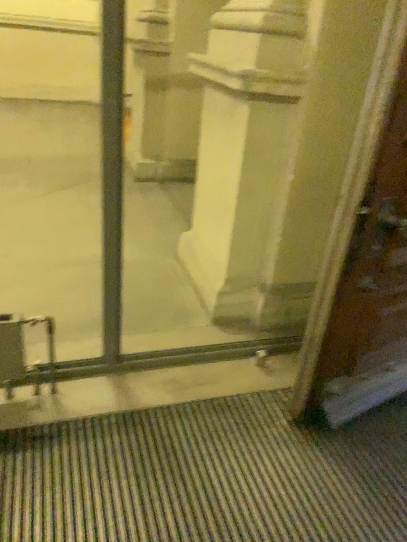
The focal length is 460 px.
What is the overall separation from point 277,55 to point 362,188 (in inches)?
36.4

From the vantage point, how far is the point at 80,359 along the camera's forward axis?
2.18 meters

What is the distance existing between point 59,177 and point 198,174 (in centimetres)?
221

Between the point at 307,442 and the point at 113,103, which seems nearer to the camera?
the point at 113,103

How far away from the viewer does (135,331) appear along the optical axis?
247 cm

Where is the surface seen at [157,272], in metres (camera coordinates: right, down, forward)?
(-0.31, 0.01, 3.08)

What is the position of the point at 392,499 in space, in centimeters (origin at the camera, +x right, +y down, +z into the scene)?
(69, 84, 170)

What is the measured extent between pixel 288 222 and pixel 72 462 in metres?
1.51

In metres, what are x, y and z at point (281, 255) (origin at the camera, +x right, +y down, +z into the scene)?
(0.42, -0.08, 2.51)

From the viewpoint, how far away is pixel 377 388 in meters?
2.06

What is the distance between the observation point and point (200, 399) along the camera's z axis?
2.07 metres

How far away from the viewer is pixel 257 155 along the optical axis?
2.30 meters

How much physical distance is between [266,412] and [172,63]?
3.53 metres

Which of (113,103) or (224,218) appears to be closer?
(113,103)

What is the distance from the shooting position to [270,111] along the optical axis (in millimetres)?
2198

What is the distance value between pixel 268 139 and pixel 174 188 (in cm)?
253

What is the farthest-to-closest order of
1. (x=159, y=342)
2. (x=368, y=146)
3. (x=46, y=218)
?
(x=46, y=218) > (x=159, y=342) > (x=368, y=146)

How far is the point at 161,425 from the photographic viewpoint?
6.26 feet

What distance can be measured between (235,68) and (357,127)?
105 centimetres

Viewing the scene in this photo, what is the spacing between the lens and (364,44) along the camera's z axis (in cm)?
204

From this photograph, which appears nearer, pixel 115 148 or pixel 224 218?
pixel 115 148

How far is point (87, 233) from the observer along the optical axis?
11.4ft

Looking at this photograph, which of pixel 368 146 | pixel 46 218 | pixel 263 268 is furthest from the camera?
pixel 46 218
